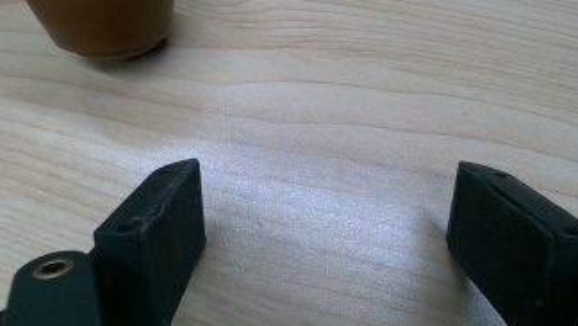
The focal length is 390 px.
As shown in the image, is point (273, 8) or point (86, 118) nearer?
point (86, 118)

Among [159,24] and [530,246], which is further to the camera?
[159,24]

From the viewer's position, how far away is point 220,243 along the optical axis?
104 mm

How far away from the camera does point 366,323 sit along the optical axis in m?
0.093

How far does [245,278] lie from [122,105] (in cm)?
7.1

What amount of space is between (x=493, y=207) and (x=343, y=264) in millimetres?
40

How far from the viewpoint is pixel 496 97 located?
0.128 meters

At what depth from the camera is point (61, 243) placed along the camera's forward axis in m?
0.104

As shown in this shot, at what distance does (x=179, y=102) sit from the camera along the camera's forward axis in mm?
128

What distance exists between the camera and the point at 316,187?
0.367ft

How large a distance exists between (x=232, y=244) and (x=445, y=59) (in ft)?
0.319

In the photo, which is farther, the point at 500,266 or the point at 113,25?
the point at 113,25

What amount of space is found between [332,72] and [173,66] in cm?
5.5

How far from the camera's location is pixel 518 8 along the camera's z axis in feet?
0.492

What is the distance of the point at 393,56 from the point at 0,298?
0.137 metres

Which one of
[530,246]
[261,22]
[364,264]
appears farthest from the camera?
[261,22]

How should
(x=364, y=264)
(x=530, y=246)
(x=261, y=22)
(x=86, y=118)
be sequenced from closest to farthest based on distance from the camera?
(x=530, y=246)
(x=364, y=264)
(x=86, y=118)
(x=261, y=22)

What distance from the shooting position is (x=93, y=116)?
12.6 cm

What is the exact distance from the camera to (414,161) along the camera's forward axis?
0.116 metres

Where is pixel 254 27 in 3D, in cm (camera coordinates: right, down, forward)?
(-1.3, -5.0, 14.6)

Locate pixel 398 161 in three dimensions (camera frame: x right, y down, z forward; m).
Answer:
(0.033, 0.000, 0.116)

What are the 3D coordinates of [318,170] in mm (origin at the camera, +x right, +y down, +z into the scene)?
(9, 2, 115)

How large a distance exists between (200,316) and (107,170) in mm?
52
